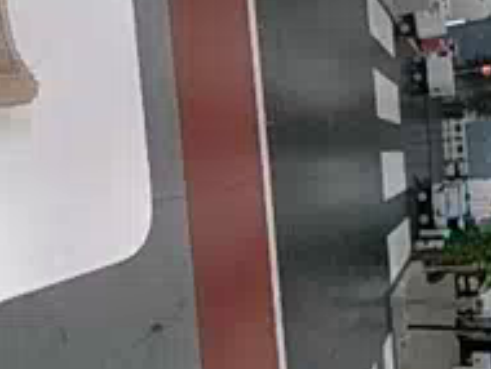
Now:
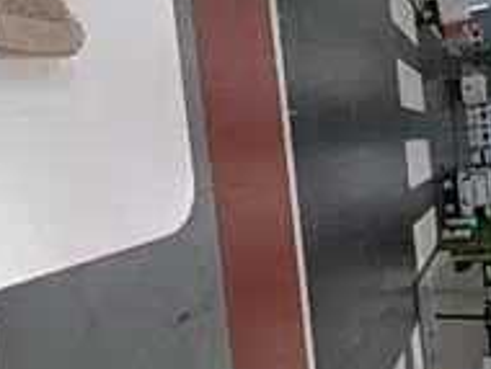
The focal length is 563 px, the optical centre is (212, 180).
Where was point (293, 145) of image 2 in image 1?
[269, 153]
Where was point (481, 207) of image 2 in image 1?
[454, 219]
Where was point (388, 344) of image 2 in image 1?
[360, 354]
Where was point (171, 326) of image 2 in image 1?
[142, 336]
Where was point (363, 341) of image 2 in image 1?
[335, 351]
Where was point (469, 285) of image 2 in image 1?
[441, 295]
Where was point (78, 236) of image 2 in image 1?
[24, 263]
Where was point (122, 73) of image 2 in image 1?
[78, 93]
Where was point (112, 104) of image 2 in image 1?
[65, 126]
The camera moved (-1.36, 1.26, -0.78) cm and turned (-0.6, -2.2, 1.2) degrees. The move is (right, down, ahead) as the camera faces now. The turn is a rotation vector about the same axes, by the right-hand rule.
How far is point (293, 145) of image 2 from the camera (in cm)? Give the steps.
In image 1: (269, 153)
Lens distortion: small
With the camera's turn undone = (269, 153) rotated by (0.6, 2.2, -1.2) degrees = (290, 146)
Parallax in x = 290 − 293 = -3 px, too small to triangulate
Depth ≈ 302.7 cm
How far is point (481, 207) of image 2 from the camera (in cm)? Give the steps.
In image 1: (454, 219)
Lens distortion: small
With the camera's turn undone = (454, 219) rotated by (0.6, 2.2, -1.2) degrees = (481, 208)
Parallax in y = 208 − 207 = 1 px, too small to triangulate
Depth ≈ 856.2 cm
